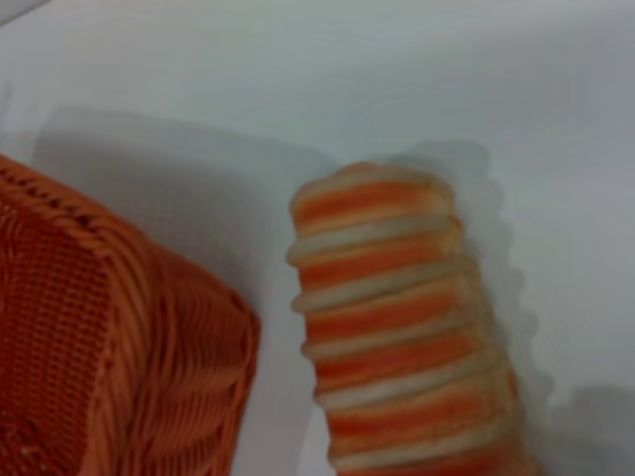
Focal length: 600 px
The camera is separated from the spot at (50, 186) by 0.228 m.
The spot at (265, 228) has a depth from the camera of 0.278 m.
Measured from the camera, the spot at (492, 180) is 0.210 m away.
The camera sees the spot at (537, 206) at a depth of 0.199 m.
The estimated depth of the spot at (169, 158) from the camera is 0.331 m.
